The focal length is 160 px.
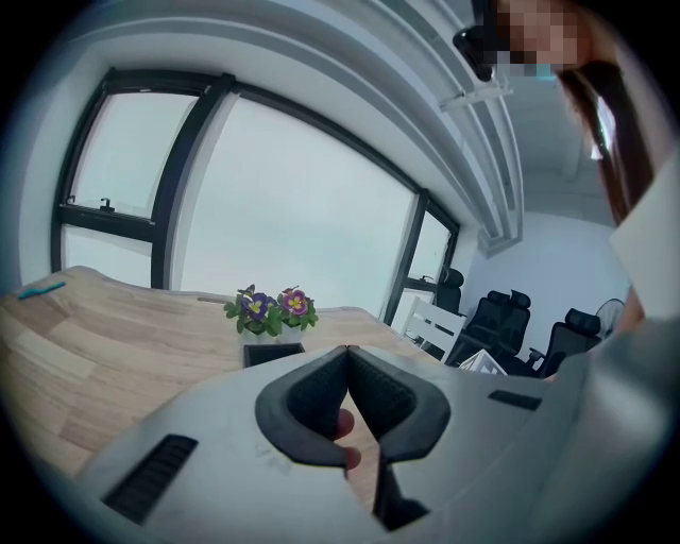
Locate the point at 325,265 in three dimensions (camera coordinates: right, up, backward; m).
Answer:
(-0.117, 0.030, -1.059)

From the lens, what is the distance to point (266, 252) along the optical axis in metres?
0.852

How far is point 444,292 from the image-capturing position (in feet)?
3.873

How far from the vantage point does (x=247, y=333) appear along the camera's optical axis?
295mm

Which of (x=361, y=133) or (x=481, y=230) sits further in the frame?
(x=481, y=230)

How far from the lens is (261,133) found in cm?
66.7

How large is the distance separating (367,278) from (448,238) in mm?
1352

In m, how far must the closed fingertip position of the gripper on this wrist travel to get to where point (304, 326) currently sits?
0.290

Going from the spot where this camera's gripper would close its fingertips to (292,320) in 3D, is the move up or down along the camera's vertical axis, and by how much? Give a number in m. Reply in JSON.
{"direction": "down", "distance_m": 0.065}

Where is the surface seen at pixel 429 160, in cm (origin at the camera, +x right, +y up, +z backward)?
(58.8, 74.1, -88.9)

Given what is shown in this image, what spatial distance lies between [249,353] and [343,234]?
3.181 feet

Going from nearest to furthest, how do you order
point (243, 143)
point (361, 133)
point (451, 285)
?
point (243, 143), point (361, 133), point (451, 285)

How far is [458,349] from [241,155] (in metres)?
1.719

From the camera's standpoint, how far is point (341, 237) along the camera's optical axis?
107.3 cm

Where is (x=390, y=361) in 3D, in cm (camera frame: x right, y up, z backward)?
(2.7, -5.2, -8.2)

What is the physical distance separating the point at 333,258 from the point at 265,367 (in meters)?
1.008

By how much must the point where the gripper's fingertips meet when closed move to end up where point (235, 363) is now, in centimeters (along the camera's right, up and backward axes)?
(-22.9, -14.1, -15.4)

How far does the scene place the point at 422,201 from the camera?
1.311 meters

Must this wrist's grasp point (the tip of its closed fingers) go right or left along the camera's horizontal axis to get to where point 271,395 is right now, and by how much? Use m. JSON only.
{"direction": "left", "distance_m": 0.037}

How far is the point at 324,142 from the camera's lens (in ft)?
2.804

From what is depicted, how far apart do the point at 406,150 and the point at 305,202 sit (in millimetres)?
749

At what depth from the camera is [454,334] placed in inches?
31.56

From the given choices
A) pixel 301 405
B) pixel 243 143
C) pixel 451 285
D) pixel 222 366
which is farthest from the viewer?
pixel 451 285

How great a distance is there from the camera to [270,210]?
2.661 feet

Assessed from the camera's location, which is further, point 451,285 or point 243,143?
point 451,285

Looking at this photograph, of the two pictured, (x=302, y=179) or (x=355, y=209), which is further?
(x=355, y=209)

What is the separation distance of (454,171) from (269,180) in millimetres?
1443
